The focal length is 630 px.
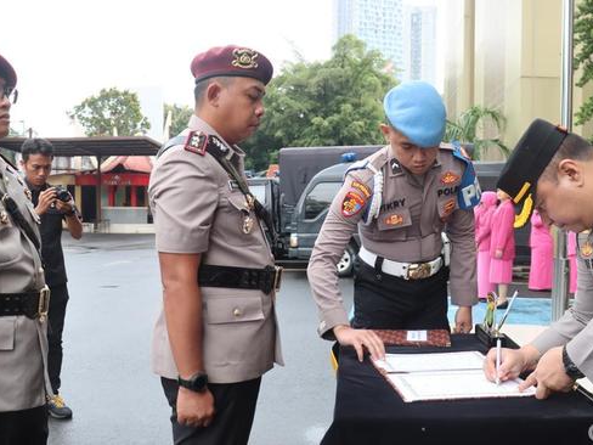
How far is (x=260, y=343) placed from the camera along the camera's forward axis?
194 cm

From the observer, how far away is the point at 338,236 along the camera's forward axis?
2358mm

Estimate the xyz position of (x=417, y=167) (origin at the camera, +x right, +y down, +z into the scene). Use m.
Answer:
(0.46, -0.21, 2.35)

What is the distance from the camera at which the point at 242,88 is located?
197cm

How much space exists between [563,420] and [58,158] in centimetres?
3297

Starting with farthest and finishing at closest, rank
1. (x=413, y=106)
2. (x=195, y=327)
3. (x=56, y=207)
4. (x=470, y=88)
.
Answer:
(x=470, y=88) > (x=56, y=207) > (x=413, y=106) > (x=195, y=327)

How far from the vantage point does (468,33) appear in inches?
1065

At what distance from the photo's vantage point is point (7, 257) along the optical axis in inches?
75.8

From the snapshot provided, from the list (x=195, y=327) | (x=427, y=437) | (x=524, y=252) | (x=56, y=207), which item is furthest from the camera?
(x=524, y=252)

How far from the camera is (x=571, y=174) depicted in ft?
4.98

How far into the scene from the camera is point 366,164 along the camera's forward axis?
97.3 inches

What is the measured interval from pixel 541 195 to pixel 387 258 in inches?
38.8

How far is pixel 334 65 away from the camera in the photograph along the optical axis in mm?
29601

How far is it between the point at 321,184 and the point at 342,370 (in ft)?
33.2

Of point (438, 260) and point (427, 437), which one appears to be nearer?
point (427, 437)

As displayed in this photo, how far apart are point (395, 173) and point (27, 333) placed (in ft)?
4.64

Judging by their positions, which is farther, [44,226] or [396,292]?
[44,226]

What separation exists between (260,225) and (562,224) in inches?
36.4

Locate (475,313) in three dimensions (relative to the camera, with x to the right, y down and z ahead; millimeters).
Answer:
(2081, 1052, 7159)

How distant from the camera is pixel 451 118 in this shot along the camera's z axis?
108 ft

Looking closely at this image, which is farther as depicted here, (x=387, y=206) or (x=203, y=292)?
(x=387, y=206)

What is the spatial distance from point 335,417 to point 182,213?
711 mm

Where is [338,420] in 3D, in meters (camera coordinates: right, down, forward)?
(0.09, 0.44, 1.38)
